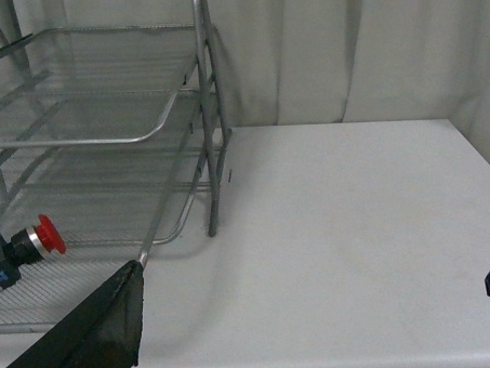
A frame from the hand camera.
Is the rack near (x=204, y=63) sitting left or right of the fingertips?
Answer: left
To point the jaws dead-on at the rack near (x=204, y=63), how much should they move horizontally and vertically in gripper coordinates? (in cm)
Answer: left by 8.4, then down by 8.1
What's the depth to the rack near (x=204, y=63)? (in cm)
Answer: 51.0
